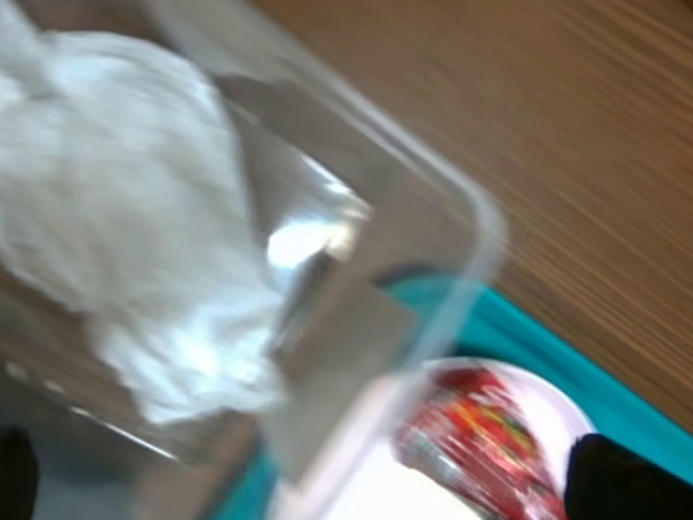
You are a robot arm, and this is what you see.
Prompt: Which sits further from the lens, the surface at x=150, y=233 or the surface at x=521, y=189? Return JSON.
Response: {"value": "surface at x=521, y=189"}

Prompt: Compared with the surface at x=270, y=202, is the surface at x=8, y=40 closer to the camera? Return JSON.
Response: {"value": true}

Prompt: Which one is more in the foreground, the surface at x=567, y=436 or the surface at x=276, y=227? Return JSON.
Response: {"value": "surface at x=276, y=227"}

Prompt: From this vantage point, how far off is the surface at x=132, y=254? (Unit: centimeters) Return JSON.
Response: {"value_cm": 23.0}

